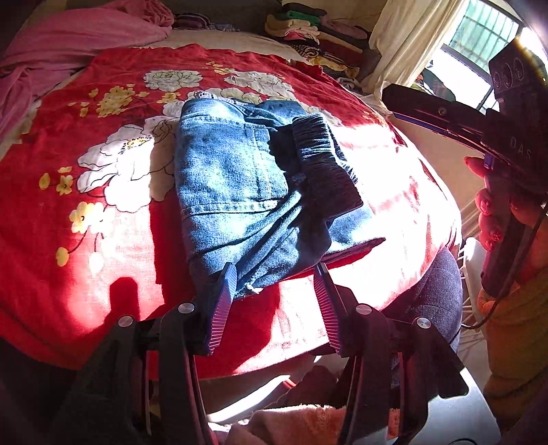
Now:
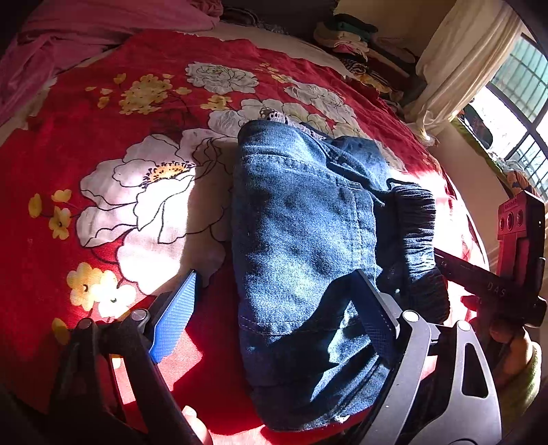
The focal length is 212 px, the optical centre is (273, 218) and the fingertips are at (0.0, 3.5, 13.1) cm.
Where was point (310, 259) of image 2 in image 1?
[219, 166]
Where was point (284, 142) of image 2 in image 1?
[206, 108]
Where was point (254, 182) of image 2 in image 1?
[185, 133]
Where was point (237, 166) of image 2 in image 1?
[178, 129]
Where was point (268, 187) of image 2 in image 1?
[192, 133]
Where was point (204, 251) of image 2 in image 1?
[161, 181]
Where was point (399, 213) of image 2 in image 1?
[293, 134]
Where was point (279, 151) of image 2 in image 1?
[202, 113]
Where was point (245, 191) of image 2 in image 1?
[180, 138]
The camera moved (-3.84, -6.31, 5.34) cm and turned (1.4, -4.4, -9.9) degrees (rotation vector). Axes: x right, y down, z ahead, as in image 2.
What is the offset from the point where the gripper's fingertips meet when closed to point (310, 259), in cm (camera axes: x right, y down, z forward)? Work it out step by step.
Match in image 1: (219, 166)
Lens distortion: small
Without the rotation = (219, 166) rotated by (-1.4, 4.4, 9.9) degrees = (245, 165)
Parallax in y = 165 − 259 = -94 px
Pixels from centre = 165 − 218 = -53 px
Depth = (focal length × move down − pixels from centre × move ahead) / parallax = (212 × (-6.31) − (-53) × 5.34) / (-94) = (-1337.72 − (-283.02)) / (-94) = -1054.7 / (-94) = 11.2 cm
Right of the camera = (x − centre x) × depth / focal length = (310 − 273) × 11.2 / 212 = 2.0 cm
Down from the camera = (y − centre y) × depth / focal length = (259 − 218) × 11.2 / 212 = 2.2 cm
Offset = (right, down, depth) − fingertips = (2.0, 2.2, 11.2) − (0.0, 3.5, 13.1) = (2.0, -1.3, -1.9) cm
Is that point where the fingertips would close? maybe
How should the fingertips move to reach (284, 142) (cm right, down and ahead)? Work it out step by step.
Match in image 1: (206, 108)
Lens distortion: too large to triangulate
Depth by eye ≈ 13.4 cm
Right of the camera ≈ 0.7 cm
Down from the camera ≈ -5.0 cm
Offset = (right, down, depth) − fingertips = (0.7, -5.0, 13.4) − (0.0, 3.5, 13.1) = (0.7, -8.5, 0.3) cm
Is that point where the fingertips would close? no
